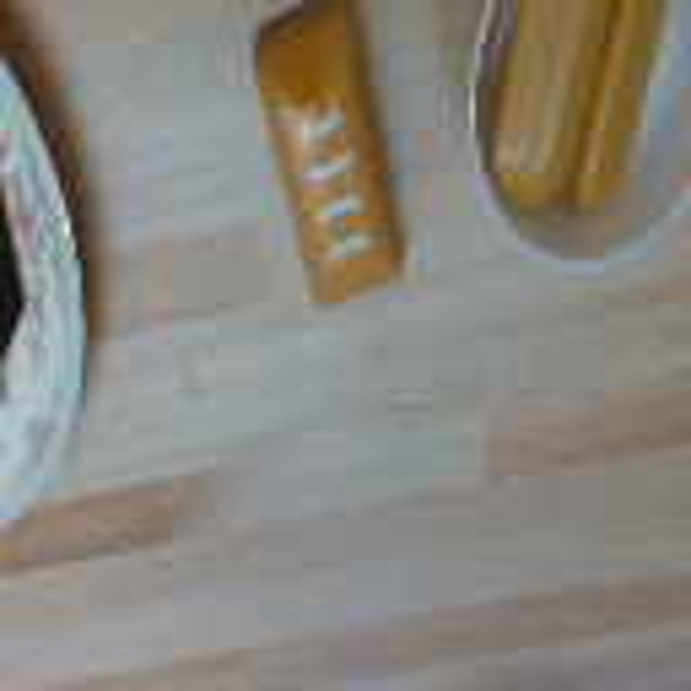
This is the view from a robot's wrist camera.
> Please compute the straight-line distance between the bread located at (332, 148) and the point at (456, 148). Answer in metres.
Straight line: 0.066 m.
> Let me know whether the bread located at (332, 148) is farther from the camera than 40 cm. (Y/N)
N
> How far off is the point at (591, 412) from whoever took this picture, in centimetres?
Roughly 38.2 cm from the viewpoint.
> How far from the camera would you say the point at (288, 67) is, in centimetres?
Its depth is about 30.1 cm.
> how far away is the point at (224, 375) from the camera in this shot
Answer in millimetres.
The point at (224, 375) sits about 376 mm away.
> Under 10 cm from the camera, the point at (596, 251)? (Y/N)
N
